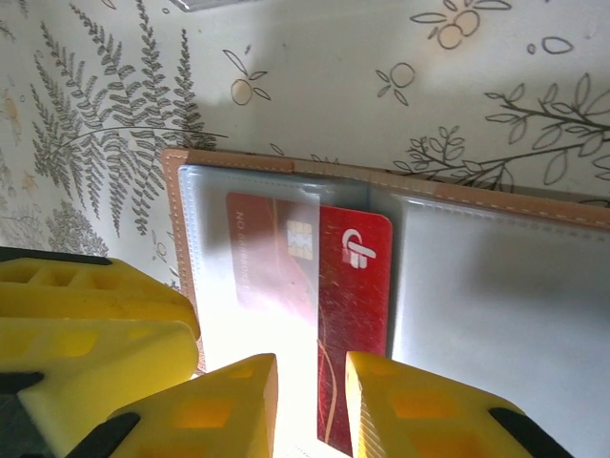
finger-to-red credit card at (355, 238) gap (centimetres) ... 4
